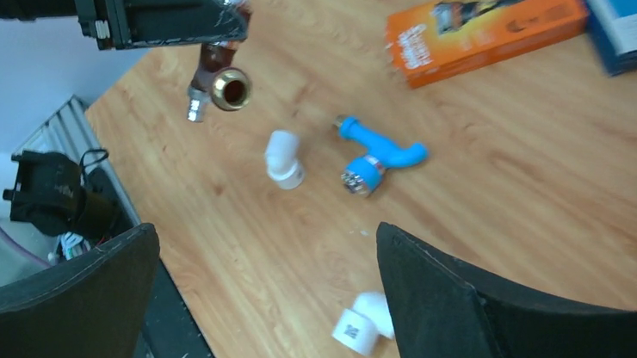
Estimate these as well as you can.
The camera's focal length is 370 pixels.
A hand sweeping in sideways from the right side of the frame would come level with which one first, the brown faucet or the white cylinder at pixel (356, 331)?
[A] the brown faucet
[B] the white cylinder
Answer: B
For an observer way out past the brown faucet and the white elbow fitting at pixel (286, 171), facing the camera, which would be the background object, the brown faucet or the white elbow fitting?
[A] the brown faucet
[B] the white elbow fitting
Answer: A
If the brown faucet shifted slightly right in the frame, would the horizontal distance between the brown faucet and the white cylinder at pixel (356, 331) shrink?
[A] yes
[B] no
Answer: A
